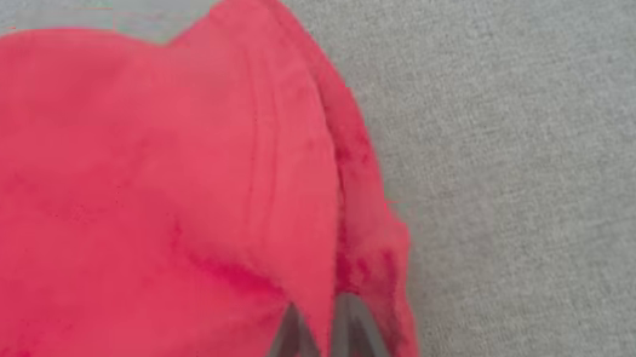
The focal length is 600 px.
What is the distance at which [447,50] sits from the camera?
0.836ft

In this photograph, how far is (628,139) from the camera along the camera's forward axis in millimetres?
215

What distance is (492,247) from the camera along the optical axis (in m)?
0.203

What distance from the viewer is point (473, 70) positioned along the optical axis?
24.6 cm

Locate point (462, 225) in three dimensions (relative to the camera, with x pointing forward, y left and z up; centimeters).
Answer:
(20.9, -5.1, -1.7)

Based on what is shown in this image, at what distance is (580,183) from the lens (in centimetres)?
20.9

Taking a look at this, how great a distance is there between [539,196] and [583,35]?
0.253 ft

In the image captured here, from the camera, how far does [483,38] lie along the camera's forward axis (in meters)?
0.254

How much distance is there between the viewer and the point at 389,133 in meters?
0.235

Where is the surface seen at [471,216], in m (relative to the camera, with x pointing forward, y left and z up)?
(0.210, -0.055, -0.013)

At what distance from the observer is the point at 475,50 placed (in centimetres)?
25.2

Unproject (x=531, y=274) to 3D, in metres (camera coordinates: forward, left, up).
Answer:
(0.195, -0.072, -0.032)

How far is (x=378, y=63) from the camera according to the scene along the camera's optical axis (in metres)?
0.258

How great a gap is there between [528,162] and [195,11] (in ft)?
0.572
